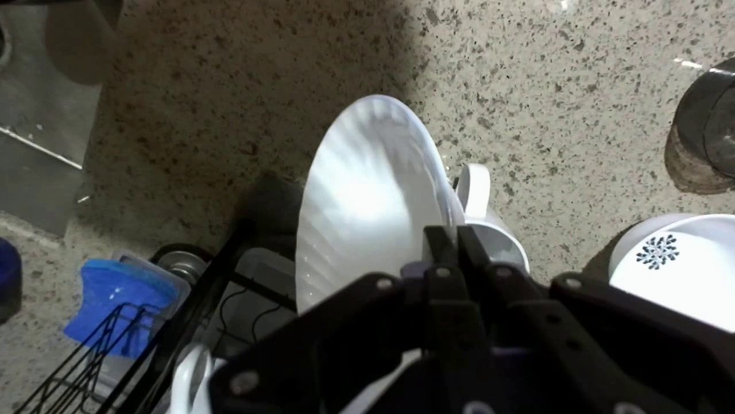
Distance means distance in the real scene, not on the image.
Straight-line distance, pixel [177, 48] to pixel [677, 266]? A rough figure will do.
Straight line: 54 centimetres.
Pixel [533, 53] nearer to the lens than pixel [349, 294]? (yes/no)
no
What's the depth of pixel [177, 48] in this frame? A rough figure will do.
The camera is 38 centimetres from pixel [177, 48].
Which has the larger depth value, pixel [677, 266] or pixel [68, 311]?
Looks like pixel [68, 311].
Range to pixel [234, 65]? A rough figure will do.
Somewhere near 39 centimetres.
